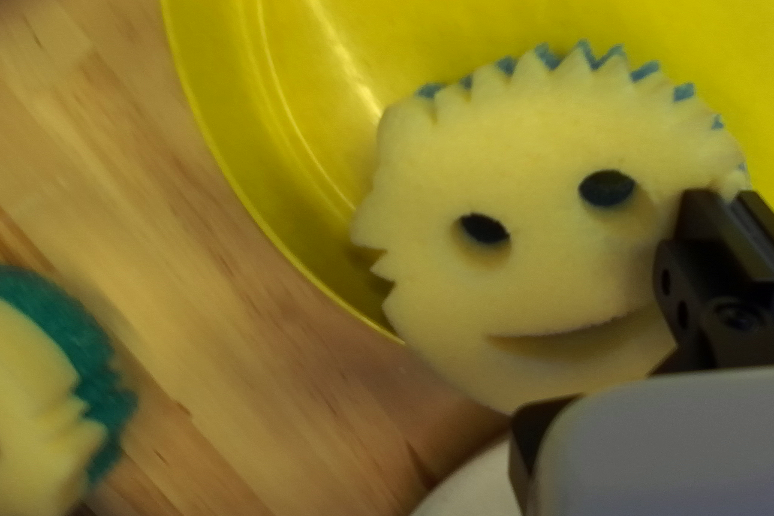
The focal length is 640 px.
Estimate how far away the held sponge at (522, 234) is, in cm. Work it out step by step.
Real span ≈ 9.3 cm
Opposite edges: (389, 280), (744, 159)
Span in the image = √((744 - 389)² + (280 - 159)²) = 375 px
Depth = focal length · real span / span in the image = 640 · 9.3 / 375 = 15.9 cm
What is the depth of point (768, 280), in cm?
11.7
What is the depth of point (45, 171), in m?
0.23
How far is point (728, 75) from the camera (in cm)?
18.8
